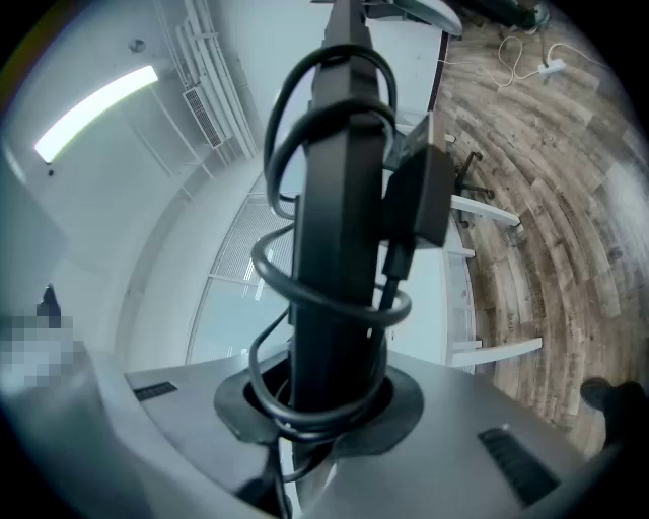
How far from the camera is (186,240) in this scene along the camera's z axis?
4.716 feet

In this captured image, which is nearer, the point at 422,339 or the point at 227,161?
the point at 422,339

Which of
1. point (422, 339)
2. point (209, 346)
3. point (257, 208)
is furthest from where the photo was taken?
point (257, 208)

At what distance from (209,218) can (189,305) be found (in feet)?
3.347

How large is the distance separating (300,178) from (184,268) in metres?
1.639

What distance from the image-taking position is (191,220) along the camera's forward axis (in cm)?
157.0

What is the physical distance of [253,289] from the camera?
1156 mm

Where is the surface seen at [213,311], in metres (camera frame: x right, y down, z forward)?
(-0.949, 0.416, 1.099)

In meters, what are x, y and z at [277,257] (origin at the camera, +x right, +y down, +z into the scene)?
(-0.406, -0.040, 1.261)

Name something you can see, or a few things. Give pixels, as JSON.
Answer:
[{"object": "cable", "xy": [305, 295]}]

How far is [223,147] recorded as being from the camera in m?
1.769

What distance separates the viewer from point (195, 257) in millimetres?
1321

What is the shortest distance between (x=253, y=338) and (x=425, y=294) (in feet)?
4.208

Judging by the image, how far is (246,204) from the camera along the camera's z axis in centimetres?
159.0

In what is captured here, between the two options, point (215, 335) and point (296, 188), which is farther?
point (296, 188)

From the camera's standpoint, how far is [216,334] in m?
1.017

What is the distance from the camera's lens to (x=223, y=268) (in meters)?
1.270

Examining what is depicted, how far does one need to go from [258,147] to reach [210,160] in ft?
2.655
